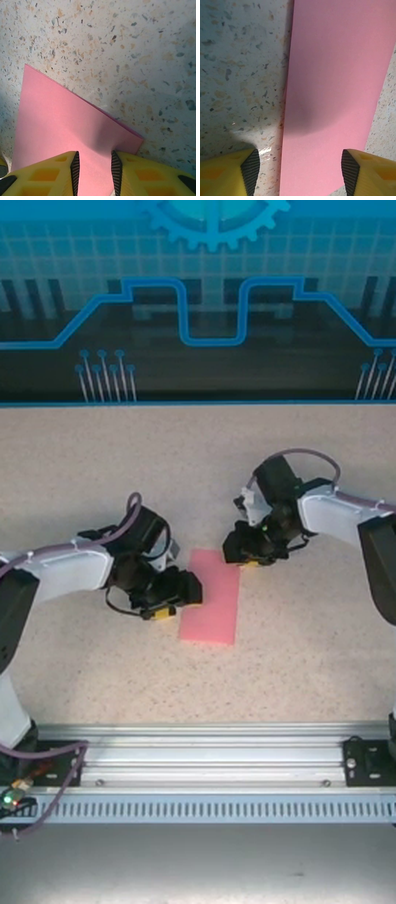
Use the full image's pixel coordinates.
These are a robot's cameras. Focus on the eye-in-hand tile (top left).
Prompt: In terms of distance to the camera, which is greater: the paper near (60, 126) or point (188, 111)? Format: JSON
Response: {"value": "paper near (60, 126)"}

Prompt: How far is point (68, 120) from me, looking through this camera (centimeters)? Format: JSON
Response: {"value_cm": 11}

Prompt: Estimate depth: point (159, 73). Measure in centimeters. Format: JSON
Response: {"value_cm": 7}

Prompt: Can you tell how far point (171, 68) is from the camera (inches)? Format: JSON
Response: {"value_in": 3}

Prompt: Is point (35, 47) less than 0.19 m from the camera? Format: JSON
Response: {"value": true}

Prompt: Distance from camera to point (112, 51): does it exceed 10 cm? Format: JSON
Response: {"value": false}

